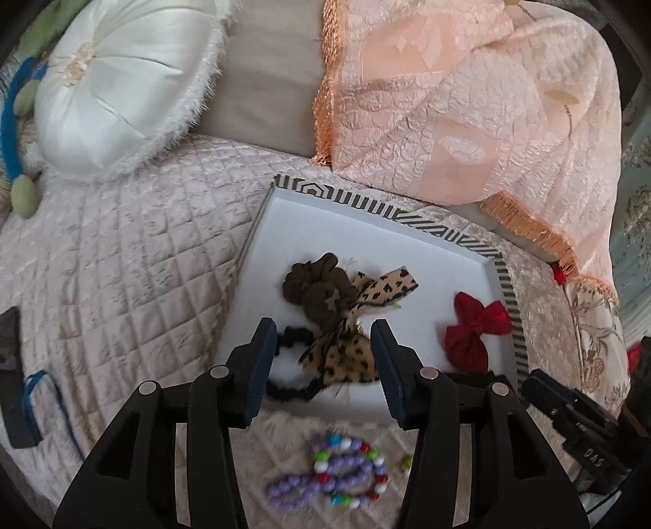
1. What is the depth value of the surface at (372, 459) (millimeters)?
157 mm, roughly.
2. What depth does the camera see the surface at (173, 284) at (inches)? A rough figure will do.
Roughly 8 in from the viewpoint.
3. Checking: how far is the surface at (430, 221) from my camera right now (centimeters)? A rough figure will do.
I'd say 28 cm.
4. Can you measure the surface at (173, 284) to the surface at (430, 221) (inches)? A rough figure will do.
~11 in
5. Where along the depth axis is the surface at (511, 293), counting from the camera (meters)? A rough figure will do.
It's about 0.27 m away.
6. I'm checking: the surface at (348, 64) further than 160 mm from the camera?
yes
